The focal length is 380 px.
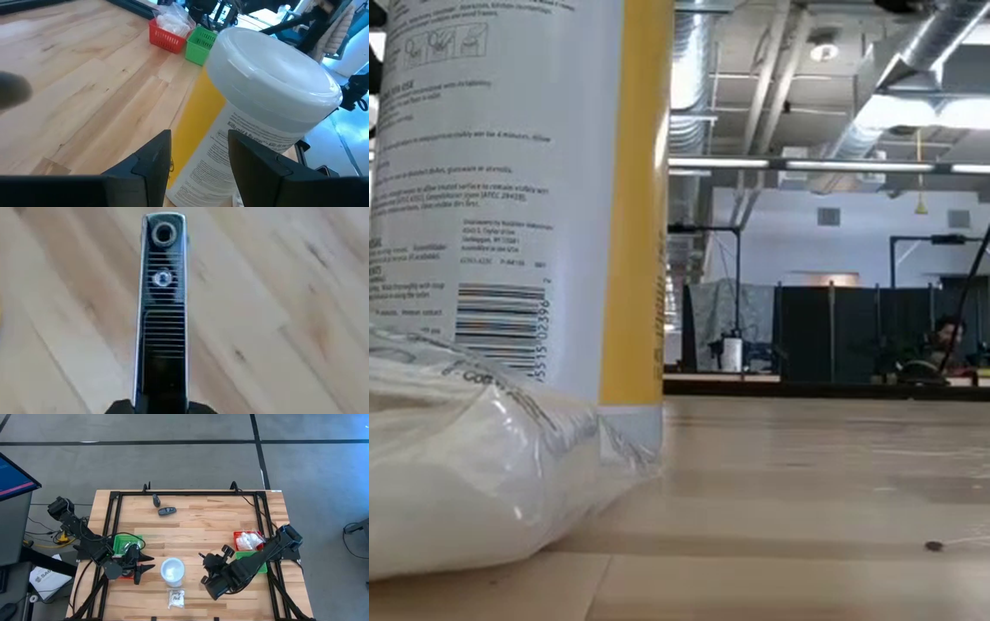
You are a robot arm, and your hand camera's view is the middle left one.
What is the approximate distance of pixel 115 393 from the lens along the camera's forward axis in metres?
0.309

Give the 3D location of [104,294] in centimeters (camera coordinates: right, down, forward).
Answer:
(-7.3, -1.4, 34.0)

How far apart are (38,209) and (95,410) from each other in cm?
19.7

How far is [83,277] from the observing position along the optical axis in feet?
1.115

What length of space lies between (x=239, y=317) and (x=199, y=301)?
4.2 centimetres

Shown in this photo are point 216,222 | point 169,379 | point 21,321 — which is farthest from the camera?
point 216,222

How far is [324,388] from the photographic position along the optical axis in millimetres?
383

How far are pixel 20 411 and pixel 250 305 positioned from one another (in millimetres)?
239

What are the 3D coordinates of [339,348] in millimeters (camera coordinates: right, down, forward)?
(153, 40, 408)

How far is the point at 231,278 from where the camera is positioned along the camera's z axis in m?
0.395

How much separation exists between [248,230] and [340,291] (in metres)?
0.118

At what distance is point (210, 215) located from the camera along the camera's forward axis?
41.7cm

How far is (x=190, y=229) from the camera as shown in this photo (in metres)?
0.401

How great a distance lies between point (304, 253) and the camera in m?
0.441

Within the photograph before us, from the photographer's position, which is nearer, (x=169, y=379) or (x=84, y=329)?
(x=169, y=379)

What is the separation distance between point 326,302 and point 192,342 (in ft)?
0.527

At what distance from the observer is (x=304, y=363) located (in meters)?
0.387

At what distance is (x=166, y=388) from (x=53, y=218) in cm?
29.8

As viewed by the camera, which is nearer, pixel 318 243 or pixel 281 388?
pixel 281 388

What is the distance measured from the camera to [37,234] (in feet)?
1.116

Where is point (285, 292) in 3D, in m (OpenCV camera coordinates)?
(0.101, -0.017, 0.412)

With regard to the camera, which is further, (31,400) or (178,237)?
(31,400)

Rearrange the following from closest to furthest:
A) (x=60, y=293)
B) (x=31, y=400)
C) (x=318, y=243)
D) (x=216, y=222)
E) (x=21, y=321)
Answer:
1. (x=31, y=400)
2. (x=21, y=321)
3. (x=60, y=293)
4. (x=216, y=222)
5. (x=318, y=243)
